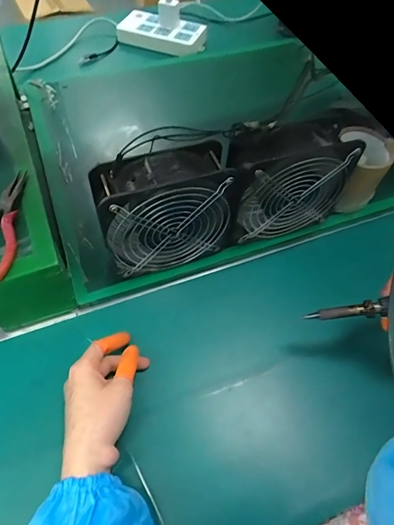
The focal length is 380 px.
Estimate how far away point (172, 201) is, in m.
0.41
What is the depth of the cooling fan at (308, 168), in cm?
45.8
